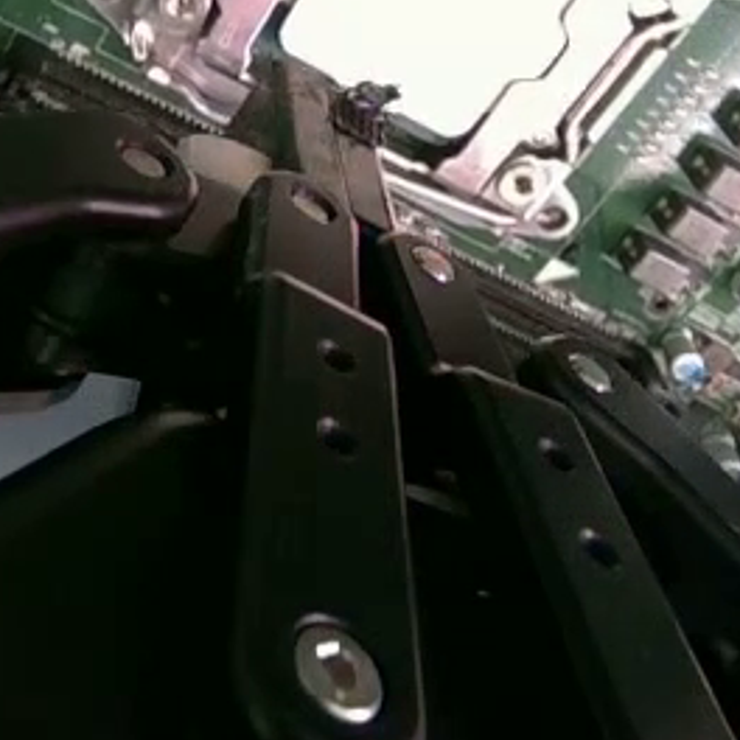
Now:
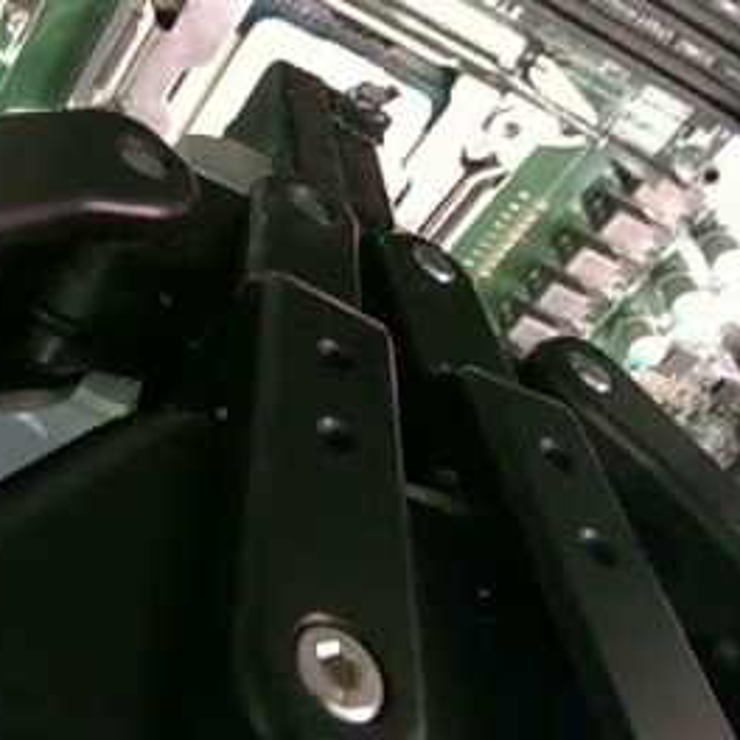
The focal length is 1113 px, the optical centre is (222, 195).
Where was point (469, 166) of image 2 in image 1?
[636, 23]
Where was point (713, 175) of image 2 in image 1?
out of view
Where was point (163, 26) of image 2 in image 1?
out of view
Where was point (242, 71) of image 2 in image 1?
out of view
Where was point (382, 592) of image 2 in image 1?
on the gripper
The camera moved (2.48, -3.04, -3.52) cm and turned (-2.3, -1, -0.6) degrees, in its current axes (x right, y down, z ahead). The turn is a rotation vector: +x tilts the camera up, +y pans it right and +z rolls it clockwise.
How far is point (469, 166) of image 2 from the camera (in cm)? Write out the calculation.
In image 1: (636, 23)
Lens distortion: small
With the camera's turn undone = (636, 23) rotated by (2.3, 1, 0.6) degrees = (663, -20)
Shift in x = 663 - 469 = 194 px
Pixels from centre = 663 - 222 = 441 px
Depth = (focal length · move right - pixels from centre · move ahead) / shift = (1113 · 2.48 - 441 · (-3.52)) / 194 = (2760.24 - (-1552.32)) / 194 = 4312.56 / 194 = 22.2 cm
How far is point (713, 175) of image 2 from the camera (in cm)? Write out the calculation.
In image 1: out of view, so can't triangulate
Depth by eye ≈ 22.3 cm
